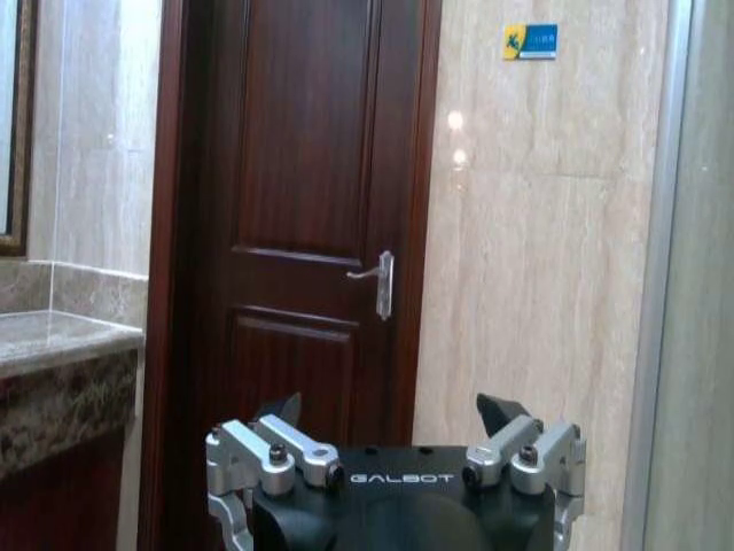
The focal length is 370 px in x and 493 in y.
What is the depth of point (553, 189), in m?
0.90
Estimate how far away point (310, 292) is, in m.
1.12
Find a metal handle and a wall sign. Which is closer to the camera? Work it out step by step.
Metal handle: at (383, 272), depth ≈ 106.1 cm
Wall sign: at (525, 40), depth ≈ 90.9 cm
Compare the depths: 90.9 < 106.1
Answer: wall sign
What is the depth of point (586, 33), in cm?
88.2
